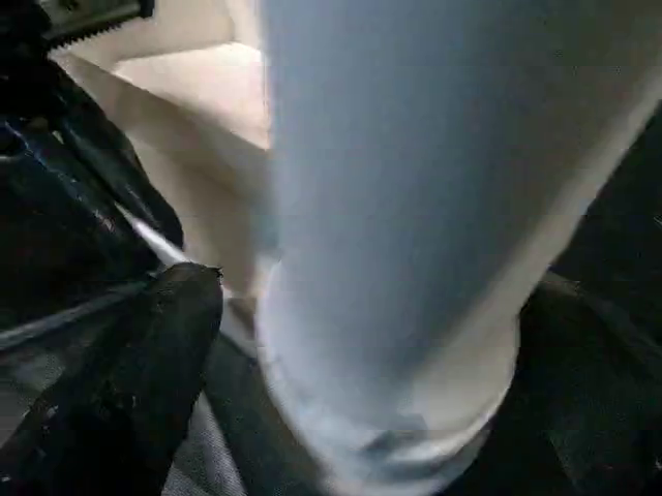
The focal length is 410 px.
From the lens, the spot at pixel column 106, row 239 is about 18.4 cm away.
